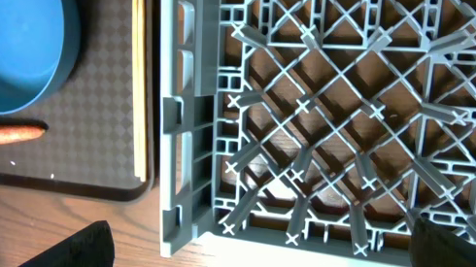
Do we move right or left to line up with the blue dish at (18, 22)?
left
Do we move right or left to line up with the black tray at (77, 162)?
left
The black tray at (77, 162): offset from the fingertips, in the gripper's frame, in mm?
left by 240 mm, down by 130 mm and forward by 272 mm
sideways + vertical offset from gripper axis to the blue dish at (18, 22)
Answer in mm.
left by 301 mm and up by 34 mm
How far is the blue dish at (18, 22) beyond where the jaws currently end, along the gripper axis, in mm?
325 mm
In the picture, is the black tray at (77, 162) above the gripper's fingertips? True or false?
true
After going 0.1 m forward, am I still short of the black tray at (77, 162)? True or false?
true
